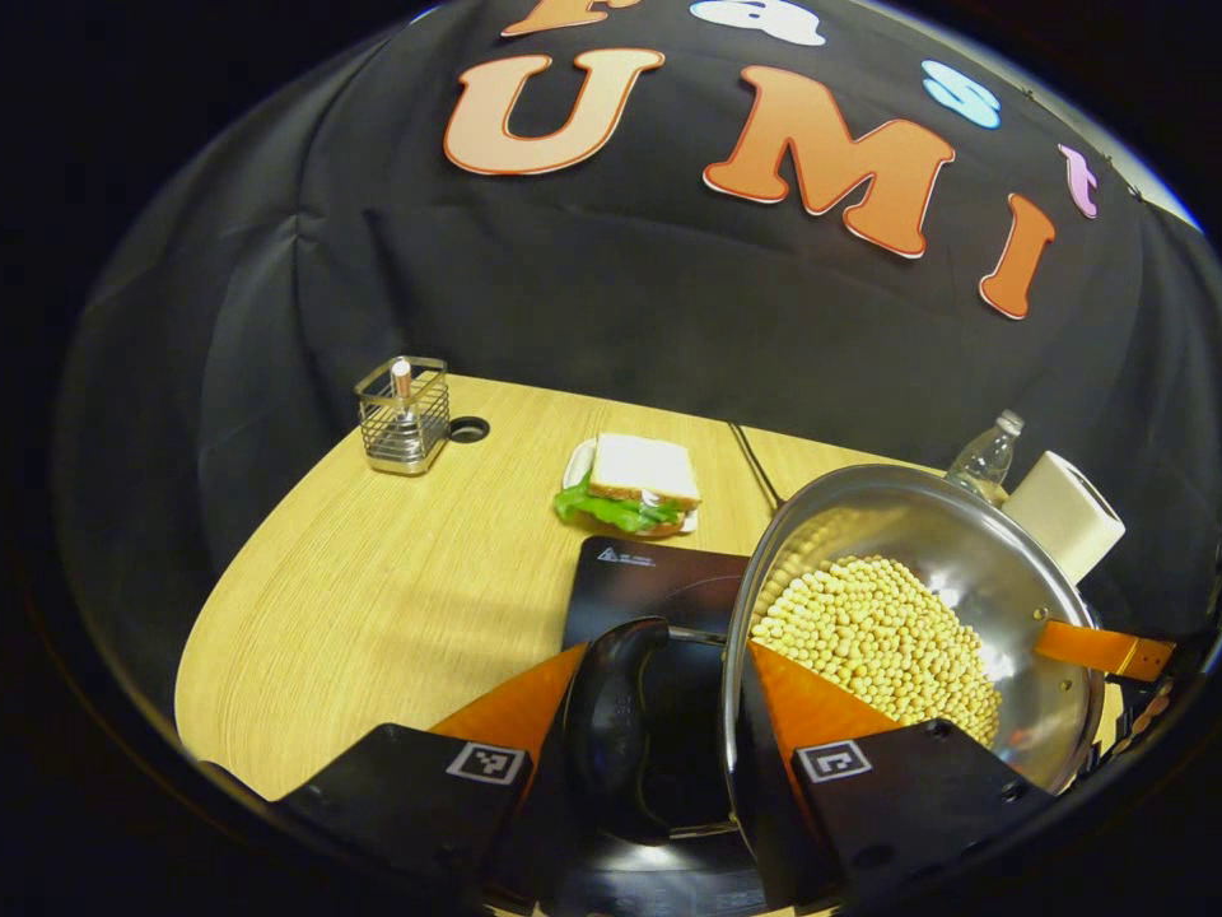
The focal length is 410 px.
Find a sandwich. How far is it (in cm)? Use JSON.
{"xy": [635, 492], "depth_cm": 37.1}
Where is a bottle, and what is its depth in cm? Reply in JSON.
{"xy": [980, 466], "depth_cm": 34.6}
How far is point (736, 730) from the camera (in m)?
0.082
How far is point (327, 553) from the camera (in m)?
0.252
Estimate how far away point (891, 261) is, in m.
0.471
